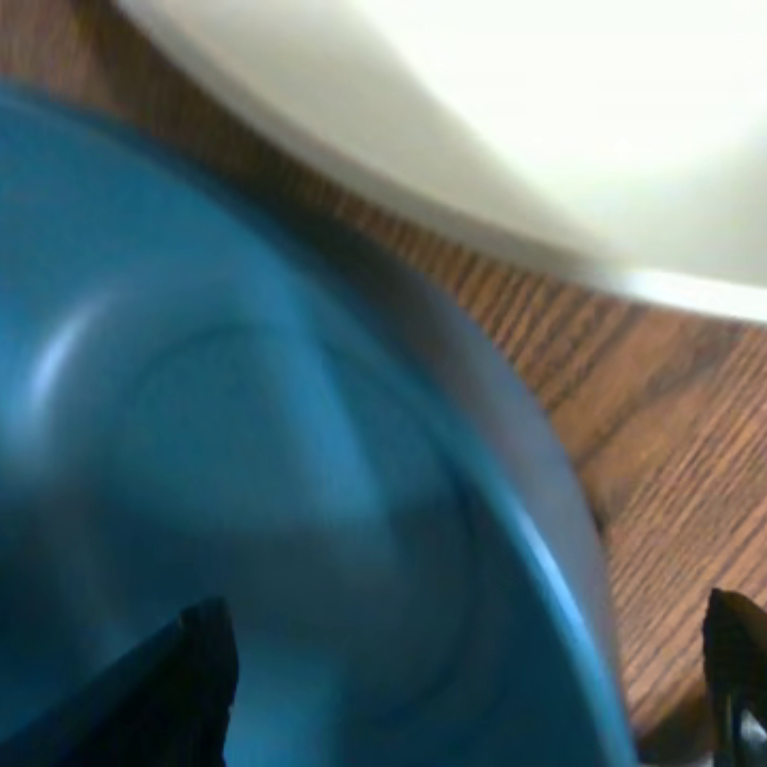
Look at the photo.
Prompt: Is the blue bowl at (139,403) sitting left or right of the fingertips?
Response: left

Prompt: How far must the end effector move forward until its tips are level with the blue bowl? Report lengths in mm.
Response: about 60 mm

